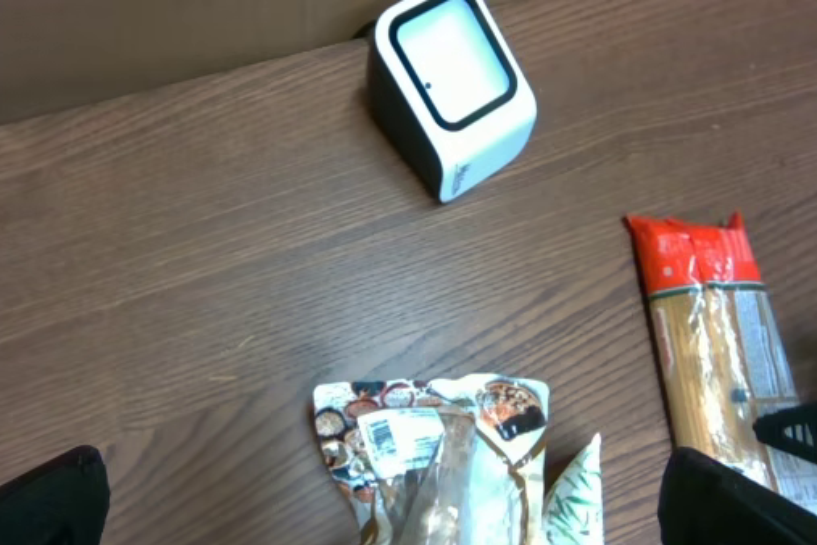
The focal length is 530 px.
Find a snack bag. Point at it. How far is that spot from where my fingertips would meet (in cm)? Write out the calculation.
Where the fingertips would meet: at (370, 477), depth ~ 9.5 cm
Snack bag: at (716, 332), depth ~ 36.8 cm
Ahead = object depth - fingertip depth = 36.8 - 9.5 = 27.3 cm
Right of the fingertips ~ 24.2 cm
Down from the fingertips ~ -0.5 cm
Straight-line distance = sqrt(ahead**2 + right**2 + down**2) = sqrt(27.3**2 + 24.2**2 + (-0.5)**2) = 36.5 cm
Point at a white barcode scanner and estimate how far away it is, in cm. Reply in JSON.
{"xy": [447, 86], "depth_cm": 35.0}
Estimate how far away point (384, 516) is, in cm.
6.8
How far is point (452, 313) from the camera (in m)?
0.383
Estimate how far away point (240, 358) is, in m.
0.361
